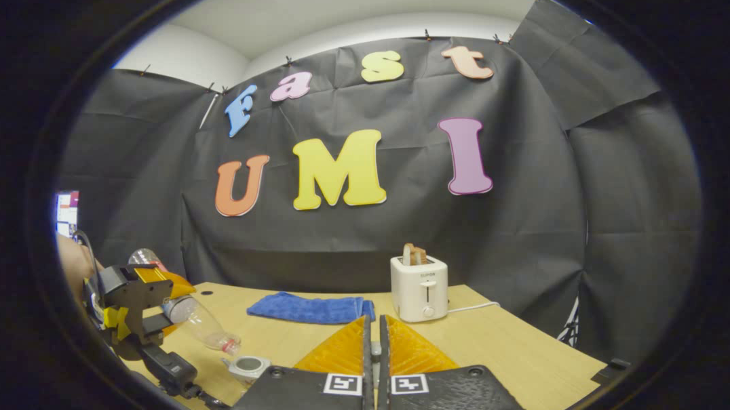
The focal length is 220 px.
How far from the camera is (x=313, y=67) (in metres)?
0.999

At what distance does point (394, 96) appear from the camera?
0.820 m

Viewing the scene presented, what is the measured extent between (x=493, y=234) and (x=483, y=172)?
9.17 inches

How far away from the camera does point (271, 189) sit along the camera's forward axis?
843 millimetres

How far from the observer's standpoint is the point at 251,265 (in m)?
0.795

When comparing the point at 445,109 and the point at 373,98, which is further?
the point at 373,98

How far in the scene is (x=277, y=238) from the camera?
30.90 inches

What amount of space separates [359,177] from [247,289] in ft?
2.284

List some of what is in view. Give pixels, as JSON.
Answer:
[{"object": "teapot", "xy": [247, 366]}]

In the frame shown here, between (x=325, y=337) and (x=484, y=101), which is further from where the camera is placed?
(x=484, y=101)

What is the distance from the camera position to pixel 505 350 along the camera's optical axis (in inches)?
9.87

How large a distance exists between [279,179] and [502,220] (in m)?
0.852

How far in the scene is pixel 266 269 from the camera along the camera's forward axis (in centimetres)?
77.9

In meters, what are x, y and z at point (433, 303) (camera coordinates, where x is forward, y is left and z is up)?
(0.447, -0.159, -0.264)

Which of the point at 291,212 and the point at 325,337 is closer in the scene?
the point at 325,337

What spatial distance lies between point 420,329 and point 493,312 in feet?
0.663

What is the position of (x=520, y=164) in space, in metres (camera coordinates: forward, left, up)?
(0.588, -0.516, 0.167)

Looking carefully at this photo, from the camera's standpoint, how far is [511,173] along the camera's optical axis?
60.0 cm
